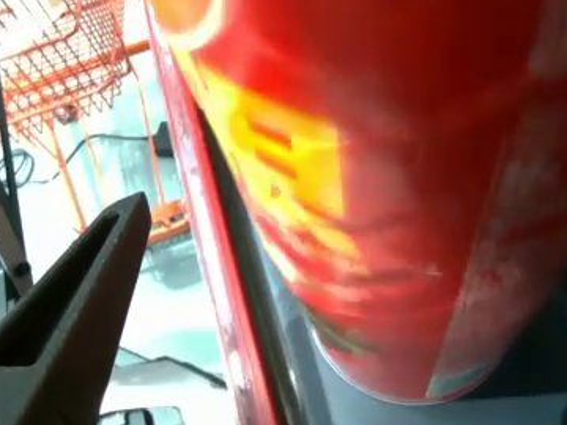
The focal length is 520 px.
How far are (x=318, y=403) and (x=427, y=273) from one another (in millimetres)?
106

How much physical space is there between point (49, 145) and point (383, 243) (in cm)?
161.0

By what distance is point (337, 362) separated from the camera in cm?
16.5

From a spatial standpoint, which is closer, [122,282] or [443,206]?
[443,206]

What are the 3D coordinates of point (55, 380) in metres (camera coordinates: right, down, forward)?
(-0.034, 0.026, 0.079)

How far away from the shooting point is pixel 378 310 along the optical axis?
0.313 feet

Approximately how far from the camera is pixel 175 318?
122.1 cm

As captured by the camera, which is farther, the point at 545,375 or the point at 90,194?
the point at 90,194

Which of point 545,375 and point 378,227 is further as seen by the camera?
point 545,375

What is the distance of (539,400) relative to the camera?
0.523 feet

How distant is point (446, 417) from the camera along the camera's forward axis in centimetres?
16.2

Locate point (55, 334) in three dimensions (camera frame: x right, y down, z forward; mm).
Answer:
(-36, 20, 84)

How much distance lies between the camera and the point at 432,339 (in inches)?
4.16

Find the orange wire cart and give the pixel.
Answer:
[65,24]

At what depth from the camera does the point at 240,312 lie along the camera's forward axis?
18.8cm

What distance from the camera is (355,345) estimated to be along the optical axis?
0.397ft

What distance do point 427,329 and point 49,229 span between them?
146.7cm

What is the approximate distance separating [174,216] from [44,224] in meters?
0.424
